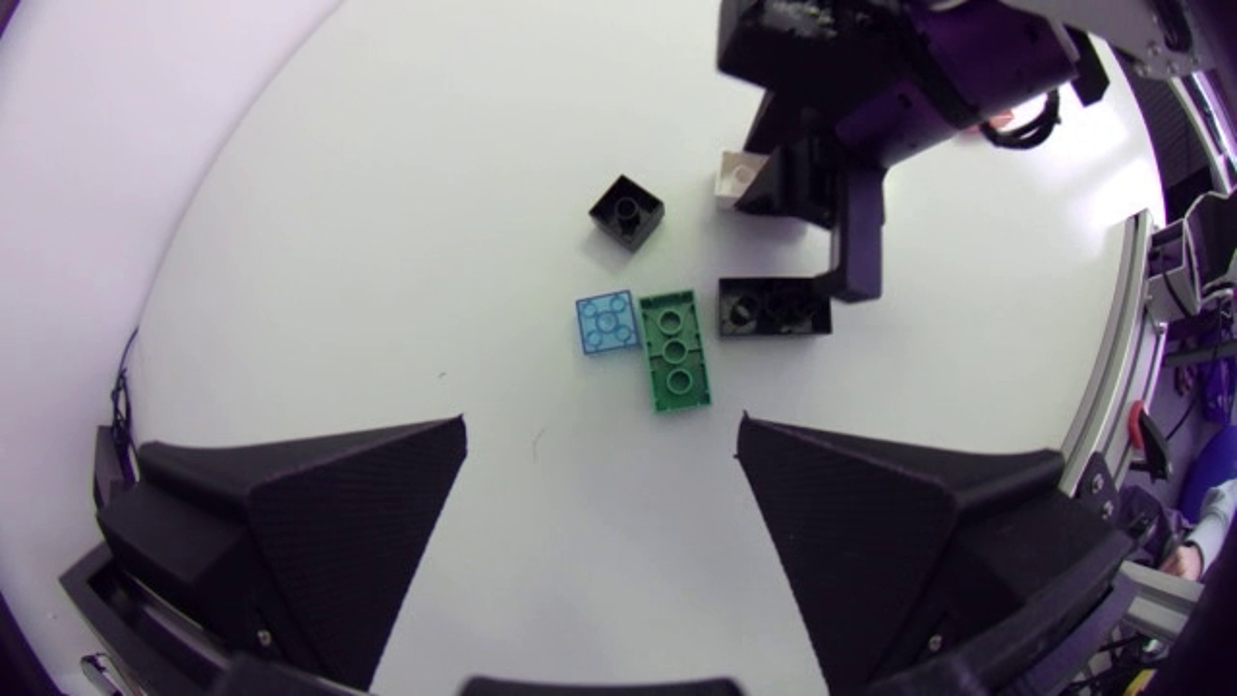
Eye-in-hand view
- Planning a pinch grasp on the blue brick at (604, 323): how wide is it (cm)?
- ~3.1cm
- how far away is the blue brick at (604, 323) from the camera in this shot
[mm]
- ~241mm
